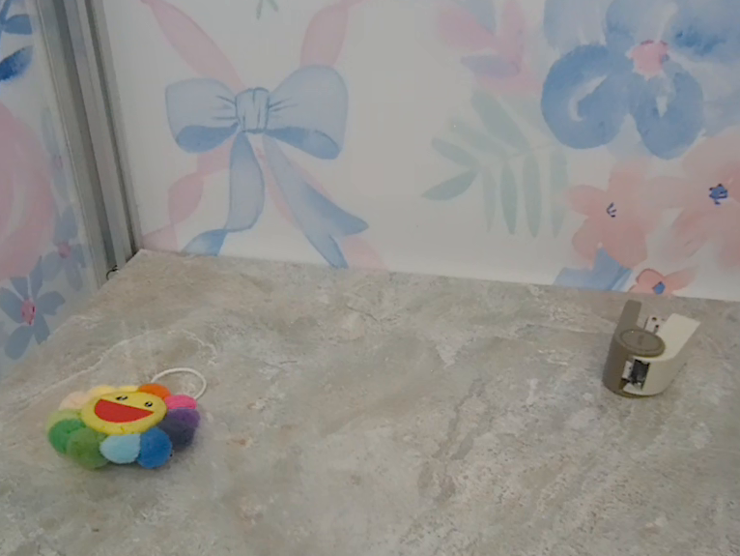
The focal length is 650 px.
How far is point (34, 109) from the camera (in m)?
0.449
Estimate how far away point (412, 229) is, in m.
0.497
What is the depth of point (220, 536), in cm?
28.0
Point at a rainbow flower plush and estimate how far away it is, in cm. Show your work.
Pixel: (111, 424)
Edges: (47, 425), (197, 425)
Size in pixels = 197 − 47 = 150 px
Real size ≈ 6.9 cm
Distance from the camera = focal length × real size ÷ size in pixels = 650 × 6.9 ÷ 150 = 29.9 cm
